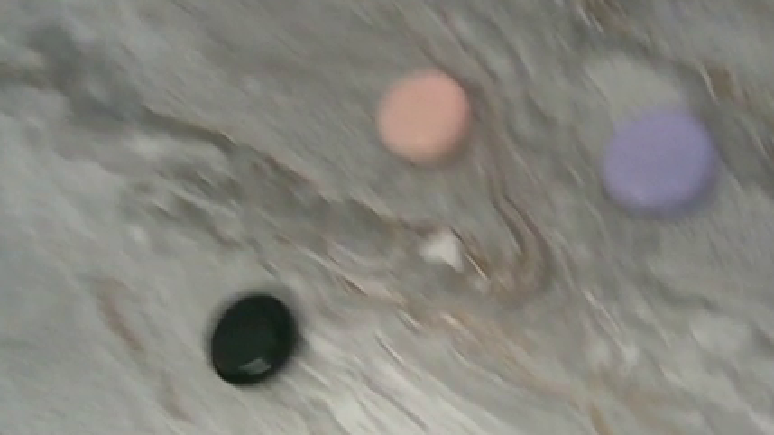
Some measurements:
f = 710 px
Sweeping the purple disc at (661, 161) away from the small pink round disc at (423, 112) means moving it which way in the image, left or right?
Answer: right
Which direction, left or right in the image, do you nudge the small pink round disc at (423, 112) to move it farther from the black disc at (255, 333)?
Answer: right
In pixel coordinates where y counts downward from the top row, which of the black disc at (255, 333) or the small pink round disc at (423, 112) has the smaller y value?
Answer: the small pink round disc
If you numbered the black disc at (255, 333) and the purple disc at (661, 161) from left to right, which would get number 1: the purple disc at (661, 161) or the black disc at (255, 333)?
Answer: the black disc
